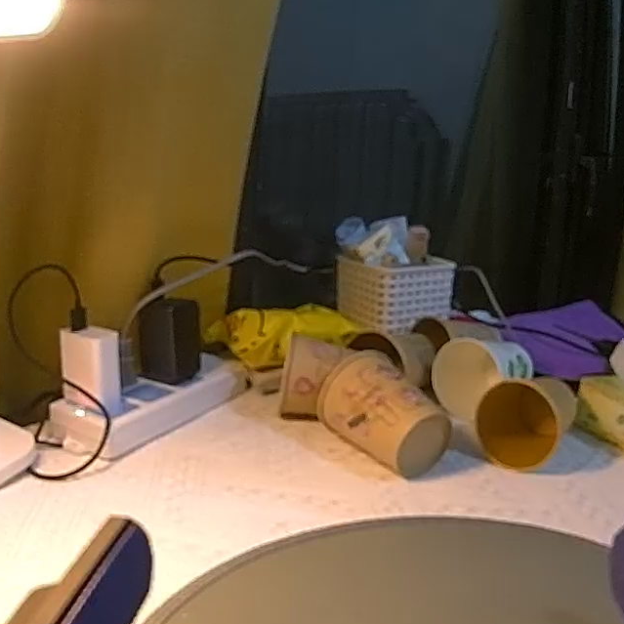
How much does the brown paper cup at (371, 408) measure along its longest side? Answer in millimeters.
Answer: Approx. 102 mm.
What gripper opening do I need for the brown paper cup at (371, 408)? Answer in millimeters.
Answer: Approx. 58 mm.
Depth reading at the power strip? Answer in millimeters.
Answer: Approx. 446 mm.
